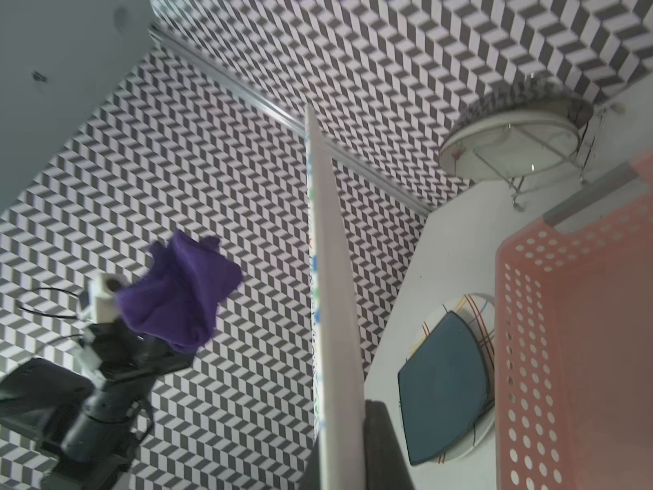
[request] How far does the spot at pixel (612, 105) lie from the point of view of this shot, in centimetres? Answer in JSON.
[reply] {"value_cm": 38.9}
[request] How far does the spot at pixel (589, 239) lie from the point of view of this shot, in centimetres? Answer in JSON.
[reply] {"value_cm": 27.8}
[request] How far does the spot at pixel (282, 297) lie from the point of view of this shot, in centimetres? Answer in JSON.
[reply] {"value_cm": 74.1}
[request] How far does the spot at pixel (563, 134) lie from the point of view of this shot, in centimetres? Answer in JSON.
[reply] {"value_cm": 33.9}
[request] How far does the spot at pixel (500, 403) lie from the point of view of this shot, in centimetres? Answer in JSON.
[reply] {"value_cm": 23.9}
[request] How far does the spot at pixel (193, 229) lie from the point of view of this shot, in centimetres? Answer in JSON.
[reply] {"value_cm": 71.7}
